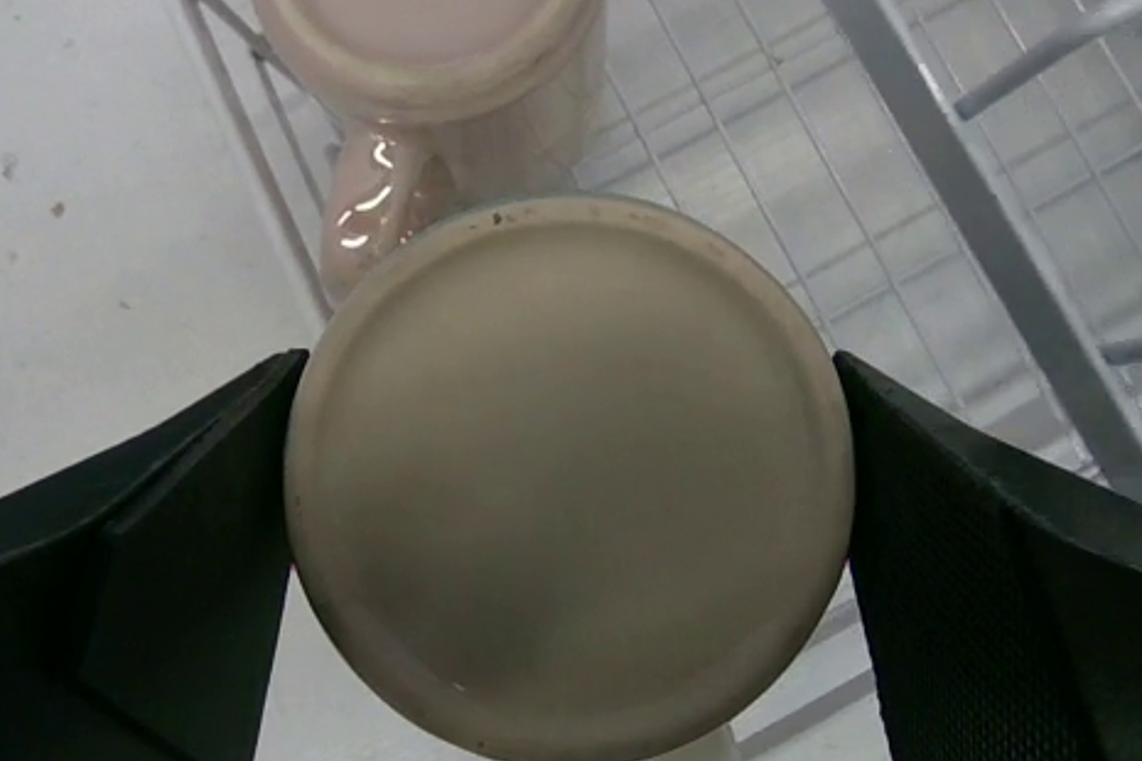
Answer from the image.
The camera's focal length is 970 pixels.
A grasp on the upside-down beige mug requires a jaw opening of about 7.3 cm.
The estimated distance from the rack at x=850, y=11 to the upside-down beige mug at x=568, y=479 is 7.5 cm.
The range from the camera to the rack is 13.5 cm.
Seen from the camera, the upside-down beige mug lies at a depth of 12.5 cm.
